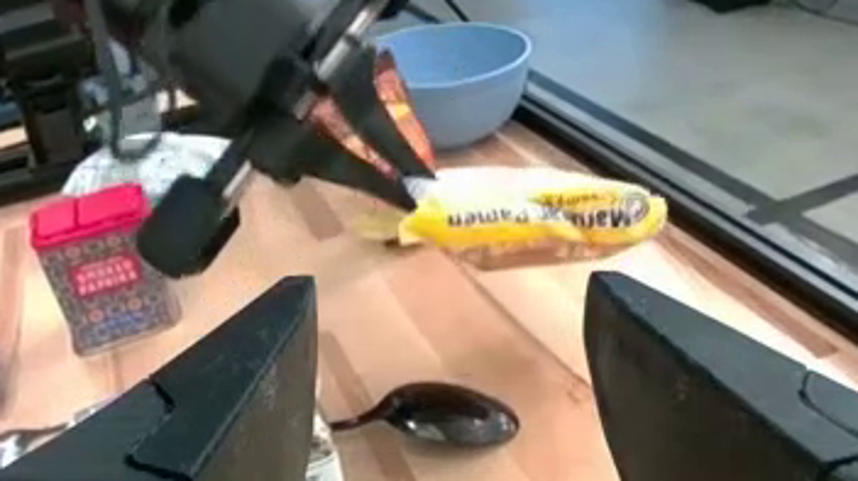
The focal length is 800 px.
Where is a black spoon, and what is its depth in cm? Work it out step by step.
Pixel: (441, 411)
Edge pixels: (423, 441), (430, 381)
Apparent span = √((430 − 423)² + (441 − 381)²) = 60 px
Physical span ≈ 2.9 cm
Depth = focal length × physical span / apparent span = 800 × 2.9 / 60 = 38.7 cm
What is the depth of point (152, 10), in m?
0.331
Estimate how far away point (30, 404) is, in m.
0.438
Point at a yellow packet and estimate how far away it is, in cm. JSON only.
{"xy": [512, 216], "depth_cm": 33.5}
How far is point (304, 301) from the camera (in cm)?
9.7
